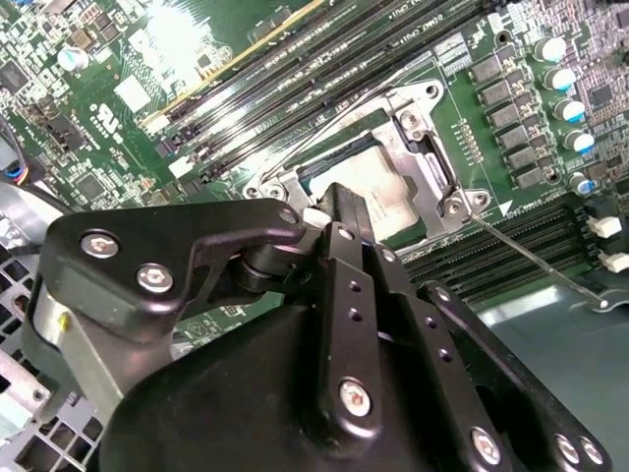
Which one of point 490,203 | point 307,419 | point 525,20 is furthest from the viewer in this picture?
point 490,203

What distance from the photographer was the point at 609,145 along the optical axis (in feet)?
0.544

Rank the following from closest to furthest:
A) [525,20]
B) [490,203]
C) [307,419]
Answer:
[307,419] → [525,20] → [490,203]

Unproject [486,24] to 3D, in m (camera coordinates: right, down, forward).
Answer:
(0.068, -0.082, 0.150)

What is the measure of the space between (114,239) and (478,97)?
151 millimetres

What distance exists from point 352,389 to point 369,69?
13.5 cm

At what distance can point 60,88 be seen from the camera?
17.9 cm

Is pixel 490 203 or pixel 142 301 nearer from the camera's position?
pixel 142 301

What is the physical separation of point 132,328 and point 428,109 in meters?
0.144

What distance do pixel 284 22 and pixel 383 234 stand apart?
0.334 ft

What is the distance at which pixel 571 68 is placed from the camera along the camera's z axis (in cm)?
15.3

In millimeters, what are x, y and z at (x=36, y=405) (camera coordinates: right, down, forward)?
(-118, 73, 165)

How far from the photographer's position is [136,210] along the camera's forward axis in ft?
0.275

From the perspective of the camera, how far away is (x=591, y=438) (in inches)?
3.28

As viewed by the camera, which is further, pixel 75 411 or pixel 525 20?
pixel 75 411

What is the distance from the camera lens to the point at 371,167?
6.82 inches

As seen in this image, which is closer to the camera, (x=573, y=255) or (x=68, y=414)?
(x=573, y=255)

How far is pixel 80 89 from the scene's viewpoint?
0.178 meters

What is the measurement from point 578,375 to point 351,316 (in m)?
0.136

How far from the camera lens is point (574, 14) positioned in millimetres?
146

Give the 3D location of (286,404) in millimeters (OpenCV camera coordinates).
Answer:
(-4, 28, 65)

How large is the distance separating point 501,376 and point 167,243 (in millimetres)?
84

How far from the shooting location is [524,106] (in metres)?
0.162
